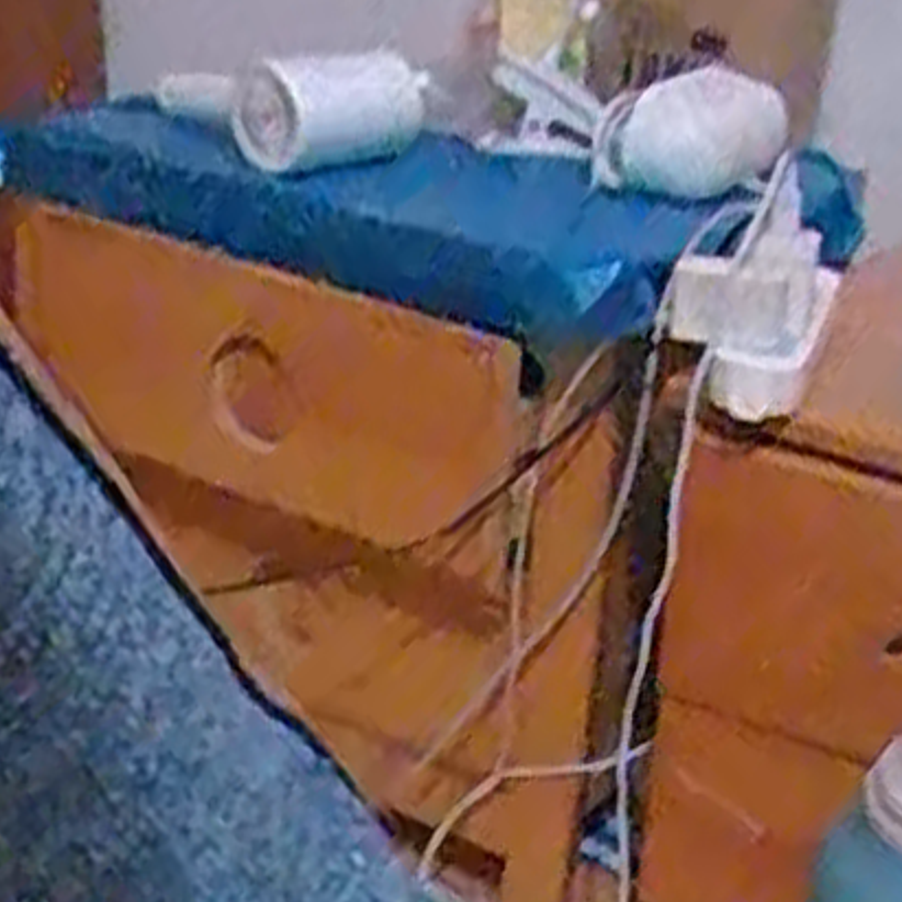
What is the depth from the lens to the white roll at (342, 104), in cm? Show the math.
Opposite edges: (230, 121), (426, 103)
Physical span parallel to the image plane ~ 12.9 cm
Apparent span = sqrt((426 - 230)**2 + (121 - 103)**2) = 197 px
Focal length ~ 1680 px
Depth = focal length * physical span / apparent span = 1680 * 12.9 / 197 = 110.0 cm
